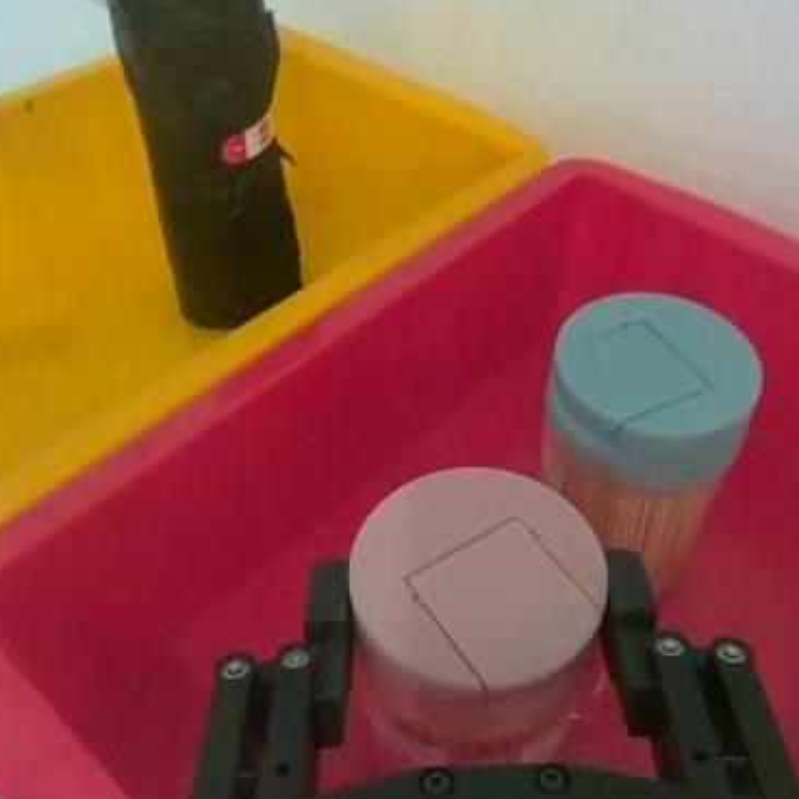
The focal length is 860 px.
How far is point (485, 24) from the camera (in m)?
0.35
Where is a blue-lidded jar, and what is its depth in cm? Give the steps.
Pixel: (652, 385)
Opposite edges: (550, 385), (723, 472)
Size in the image = sqrt((723 - 550)^2 + (472 - 385)^2) = 194 px
Physical size ≈ 4.5 cm
Depth = focal length * physical size / size in the image = 860 * 4.5 / 194 = 19.9 cm
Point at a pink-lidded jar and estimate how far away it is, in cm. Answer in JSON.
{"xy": [476, 580], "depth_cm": 16.0}
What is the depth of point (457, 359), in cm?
28.0
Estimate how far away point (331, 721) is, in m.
0.14
